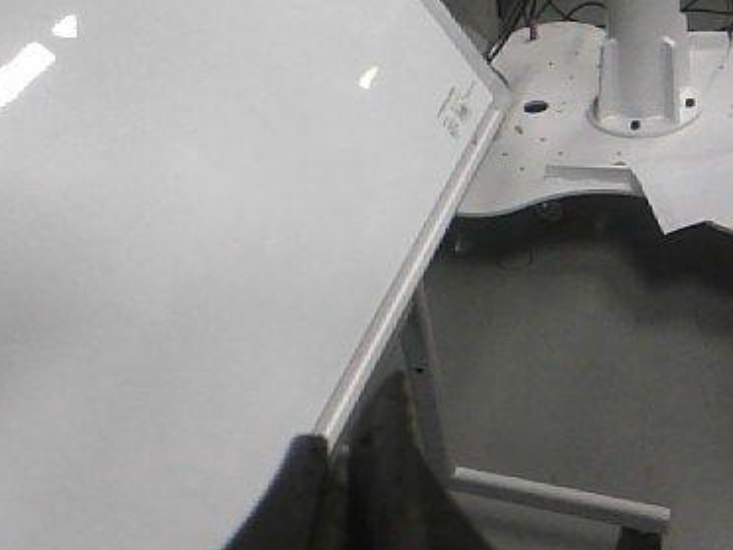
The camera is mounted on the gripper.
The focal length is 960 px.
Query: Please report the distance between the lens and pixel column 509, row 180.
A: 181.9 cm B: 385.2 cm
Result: A
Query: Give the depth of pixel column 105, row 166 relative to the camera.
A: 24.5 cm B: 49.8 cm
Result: B
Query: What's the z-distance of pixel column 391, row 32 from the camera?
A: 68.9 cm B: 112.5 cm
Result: A
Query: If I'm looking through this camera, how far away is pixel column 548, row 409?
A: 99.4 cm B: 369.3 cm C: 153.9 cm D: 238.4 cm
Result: C
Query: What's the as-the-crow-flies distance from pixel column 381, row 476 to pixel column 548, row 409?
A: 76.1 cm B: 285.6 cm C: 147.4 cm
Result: C
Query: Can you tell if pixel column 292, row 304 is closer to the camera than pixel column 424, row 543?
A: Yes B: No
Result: B
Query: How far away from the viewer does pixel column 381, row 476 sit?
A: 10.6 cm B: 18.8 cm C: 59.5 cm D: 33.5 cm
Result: A
